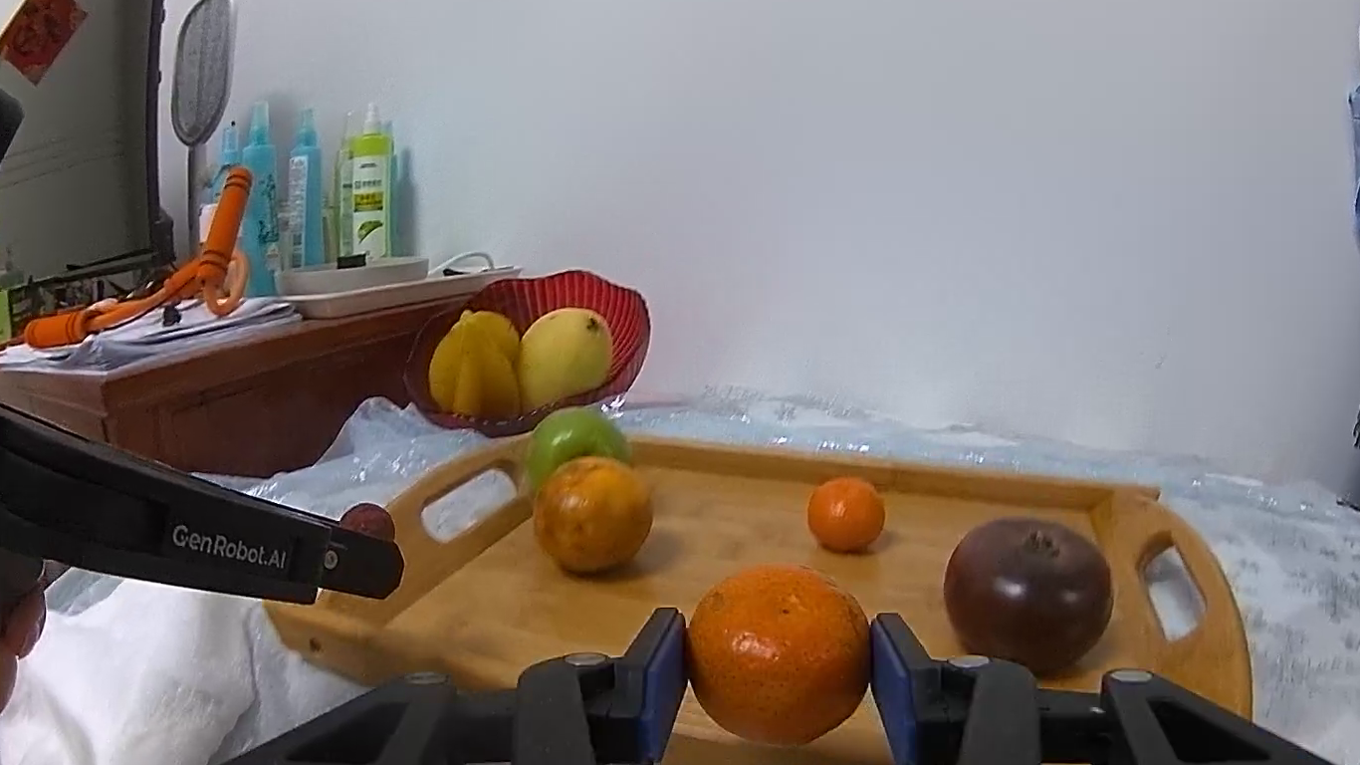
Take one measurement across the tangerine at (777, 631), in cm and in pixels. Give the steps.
True span ≈ 3.5 cm
Edges: (776, 565), (781, 745)
Apparent span = sqrt((781 - 776)^2 + (745 - 565)^2) = 180 px
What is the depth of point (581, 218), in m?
0.790
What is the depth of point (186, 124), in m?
0.751
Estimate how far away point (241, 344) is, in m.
0.441
